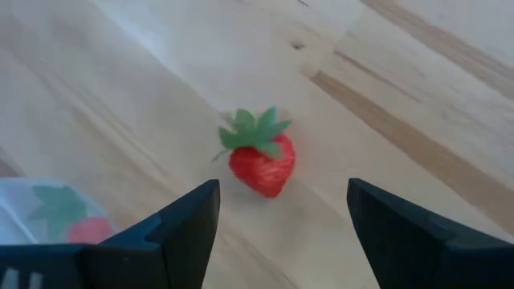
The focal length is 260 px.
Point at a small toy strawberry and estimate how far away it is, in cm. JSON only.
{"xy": [263, 156], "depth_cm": 13.3}
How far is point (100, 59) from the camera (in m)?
0.173
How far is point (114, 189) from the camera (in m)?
0.174
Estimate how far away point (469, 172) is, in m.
0.119
